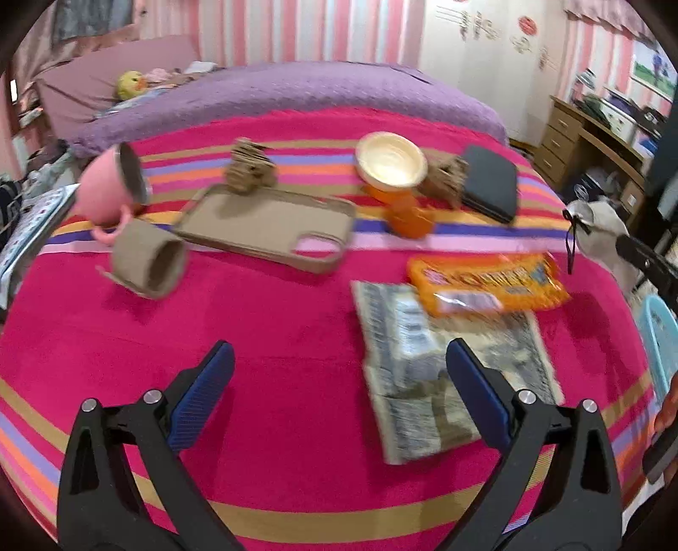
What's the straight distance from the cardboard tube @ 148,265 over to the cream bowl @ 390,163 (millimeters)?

My estimate is 209 millimeters.

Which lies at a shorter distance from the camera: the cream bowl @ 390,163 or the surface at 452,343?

Going with the surface at 452,343.

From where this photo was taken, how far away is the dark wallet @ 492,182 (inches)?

9.6 inches.

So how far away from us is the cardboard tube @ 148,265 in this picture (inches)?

5.2 inches or so.

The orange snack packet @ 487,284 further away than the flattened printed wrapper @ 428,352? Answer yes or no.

yes

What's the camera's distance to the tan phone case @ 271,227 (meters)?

0.197 meters or so.

